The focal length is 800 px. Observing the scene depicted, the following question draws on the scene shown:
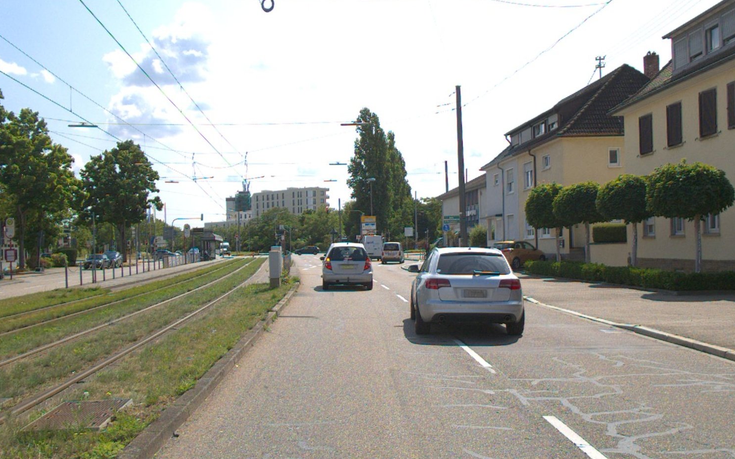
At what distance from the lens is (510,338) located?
43.0 feet

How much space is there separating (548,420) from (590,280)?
21.5 m

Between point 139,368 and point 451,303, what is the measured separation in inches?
194

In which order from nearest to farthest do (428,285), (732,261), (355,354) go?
(355,354), (428,285), (732,261)

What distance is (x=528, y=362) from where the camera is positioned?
10584 millimetres

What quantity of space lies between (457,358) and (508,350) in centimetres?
118

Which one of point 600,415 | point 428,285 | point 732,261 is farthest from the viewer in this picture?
point 732,261

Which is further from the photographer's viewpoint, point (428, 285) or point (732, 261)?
point (732, 261)

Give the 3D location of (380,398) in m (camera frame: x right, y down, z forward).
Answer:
(0.14, 1.64, 8.09)

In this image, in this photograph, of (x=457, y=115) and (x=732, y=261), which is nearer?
(x=732, y=261)

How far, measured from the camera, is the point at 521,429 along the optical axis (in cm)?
673

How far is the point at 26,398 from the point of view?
8.61 metres

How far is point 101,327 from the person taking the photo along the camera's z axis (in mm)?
16106

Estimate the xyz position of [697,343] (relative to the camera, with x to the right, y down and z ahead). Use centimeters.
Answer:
(505, 167, 1223)

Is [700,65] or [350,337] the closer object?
[350,337]

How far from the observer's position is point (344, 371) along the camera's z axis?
32.0ft

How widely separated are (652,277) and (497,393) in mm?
16429

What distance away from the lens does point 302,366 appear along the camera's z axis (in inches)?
396

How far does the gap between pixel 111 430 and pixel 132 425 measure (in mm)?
249

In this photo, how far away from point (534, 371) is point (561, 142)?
113 ft

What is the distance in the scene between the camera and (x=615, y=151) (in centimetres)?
4293

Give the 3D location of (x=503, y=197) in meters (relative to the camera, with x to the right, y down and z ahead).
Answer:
(9.29, -2.05, 54.75)

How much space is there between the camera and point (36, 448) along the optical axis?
20.6ft
